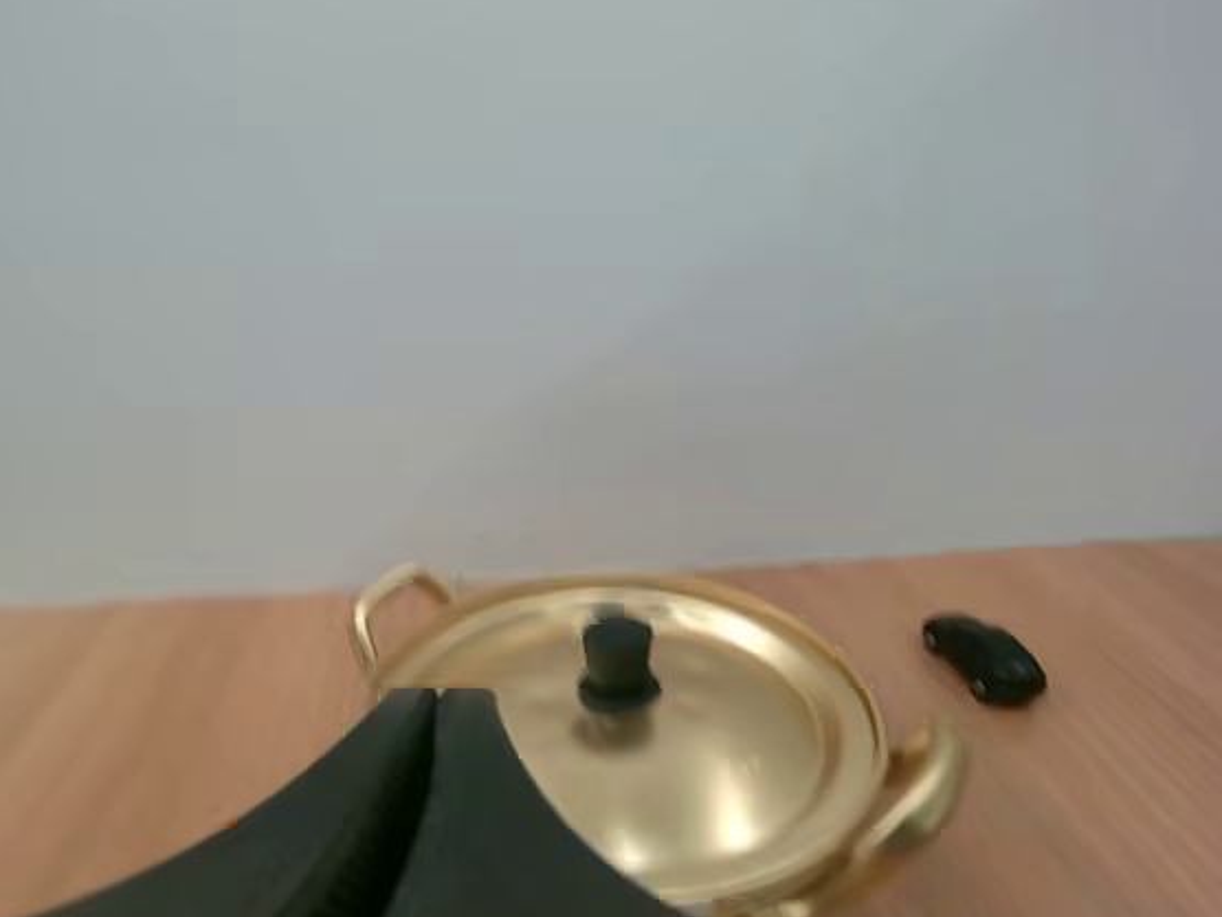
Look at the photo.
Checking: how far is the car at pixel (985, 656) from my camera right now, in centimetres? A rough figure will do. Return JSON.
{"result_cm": 40}
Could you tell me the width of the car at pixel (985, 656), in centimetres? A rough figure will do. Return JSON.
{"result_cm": 3}
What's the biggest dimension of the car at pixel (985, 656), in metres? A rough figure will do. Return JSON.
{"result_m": 0.06}
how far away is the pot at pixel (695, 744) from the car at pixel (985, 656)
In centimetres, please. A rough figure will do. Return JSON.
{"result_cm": 21}
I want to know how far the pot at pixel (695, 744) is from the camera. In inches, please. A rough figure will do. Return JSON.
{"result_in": 10}
